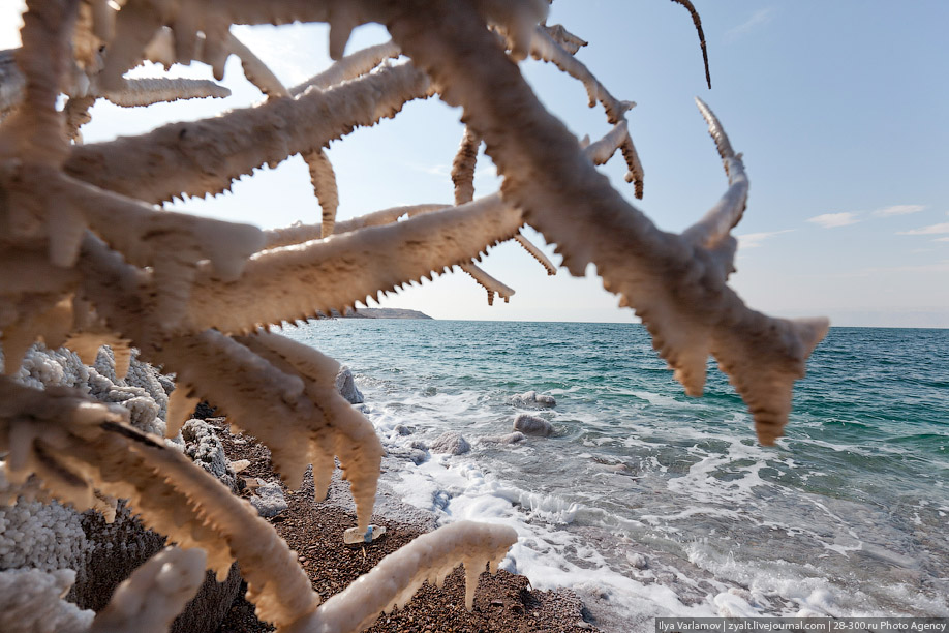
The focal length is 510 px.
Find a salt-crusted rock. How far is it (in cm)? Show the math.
Position in the image: (208, 451)
Opposite edges: (186, 422), (236, 489)
Apparent span = sqrt((236 - 186)^2 + (489 - 422)^2) = 84 px
True span: about 40.0 cm
Distance from the camera = focal length * true span / apparent span = 510 * 40.0 / 84 = 242.9 cm
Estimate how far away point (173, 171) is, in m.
0.706
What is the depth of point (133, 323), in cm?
66.4
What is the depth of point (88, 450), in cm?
75.2
